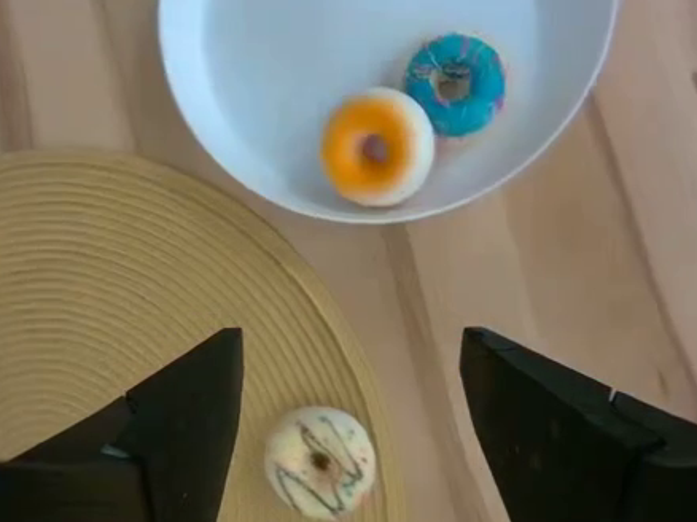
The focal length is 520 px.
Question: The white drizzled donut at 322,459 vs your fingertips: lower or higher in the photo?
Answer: In the photo, the white drizzled donut at 322,459 appears lower than the fingertips.

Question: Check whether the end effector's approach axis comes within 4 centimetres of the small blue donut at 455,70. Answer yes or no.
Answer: No

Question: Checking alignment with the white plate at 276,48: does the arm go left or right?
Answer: Confirmed: left.

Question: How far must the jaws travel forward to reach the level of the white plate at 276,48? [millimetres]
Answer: Looks like 174 millimetres.

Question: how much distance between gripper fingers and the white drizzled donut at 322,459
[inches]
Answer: 5.3 inches, roughly.

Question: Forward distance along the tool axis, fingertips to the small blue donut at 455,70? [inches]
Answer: 5.4 inches in the pointing direction.

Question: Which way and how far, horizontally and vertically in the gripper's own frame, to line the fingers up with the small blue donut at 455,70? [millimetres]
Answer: The gripper should go 49 millimetres right and 57 millimetres up.

